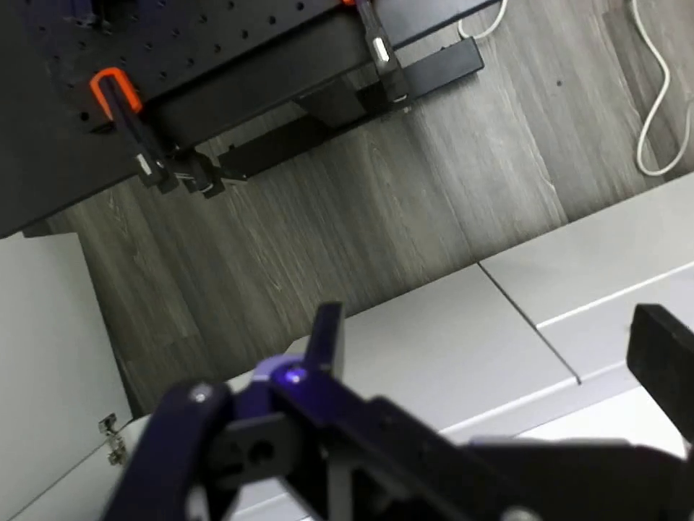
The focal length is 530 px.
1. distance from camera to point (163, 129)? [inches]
The camera is 19.3 in from point (163, 129).
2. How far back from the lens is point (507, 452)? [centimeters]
About 9.3 cm.
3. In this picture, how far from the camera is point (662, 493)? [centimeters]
I'd say 8.0 cm.
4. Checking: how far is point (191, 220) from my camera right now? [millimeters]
It's roughly 1425 mm from the lens.
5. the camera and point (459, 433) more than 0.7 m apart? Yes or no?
No.
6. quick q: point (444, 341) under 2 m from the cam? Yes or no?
Yes.
